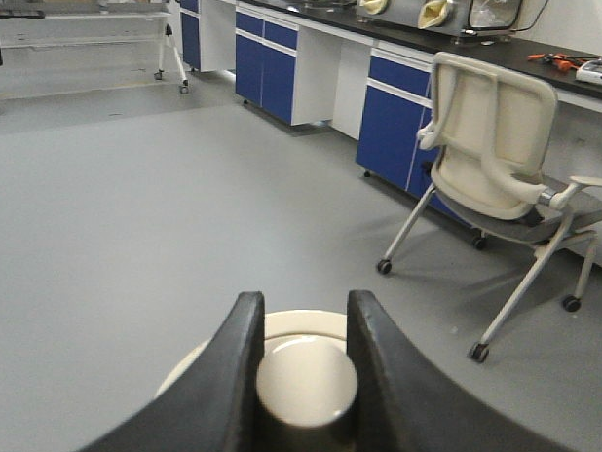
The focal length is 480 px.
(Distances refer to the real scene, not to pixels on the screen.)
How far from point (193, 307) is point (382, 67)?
4.990ft

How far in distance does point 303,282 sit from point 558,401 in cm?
90.4

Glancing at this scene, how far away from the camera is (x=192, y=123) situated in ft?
11.109

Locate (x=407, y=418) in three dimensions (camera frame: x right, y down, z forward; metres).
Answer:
(0.015, 0.027, 0.070)

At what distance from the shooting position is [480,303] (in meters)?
1.837

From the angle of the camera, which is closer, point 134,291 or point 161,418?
point 161,418

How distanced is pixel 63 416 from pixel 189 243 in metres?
0.882

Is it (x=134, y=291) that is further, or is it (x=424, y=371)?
(x=134, y=291)

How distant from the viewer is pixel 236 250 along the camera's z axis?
6.588ft

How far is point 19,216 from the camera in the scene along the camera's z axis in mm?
2057

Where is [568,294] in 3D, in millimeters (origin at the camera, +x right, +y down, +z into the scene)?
(1034, 265, 1890)

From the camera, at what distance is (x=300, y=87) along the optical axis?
3.157m

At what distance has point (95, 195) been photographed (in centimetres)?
230.1

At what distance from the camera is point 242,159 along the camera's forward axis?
2873 millimetres

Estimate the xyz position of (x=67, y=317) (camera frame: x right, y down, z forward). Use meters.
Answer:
(-0.753, 0.294, 1.582)

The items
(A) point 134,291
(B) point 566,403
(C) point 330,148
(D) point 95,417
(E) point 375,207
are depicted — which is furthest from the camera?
(C) point 330,148

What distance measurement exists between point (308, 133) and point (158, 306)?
1983 millimetres

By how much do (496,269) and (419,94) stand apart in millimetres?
863

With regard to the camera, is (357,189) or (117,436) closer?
(117,436)

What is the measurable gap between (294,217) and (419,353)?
87.28 inches

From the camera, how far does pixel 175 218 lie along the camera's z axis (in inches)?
85.27

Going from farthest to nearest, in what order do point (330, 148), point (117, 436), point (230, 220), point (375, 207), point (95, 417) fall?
point (330, 148) > point (375, 207) > point (230, 220) > point (95, 417) > point (117, 436)

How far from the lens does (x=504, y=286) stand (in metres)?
1.934
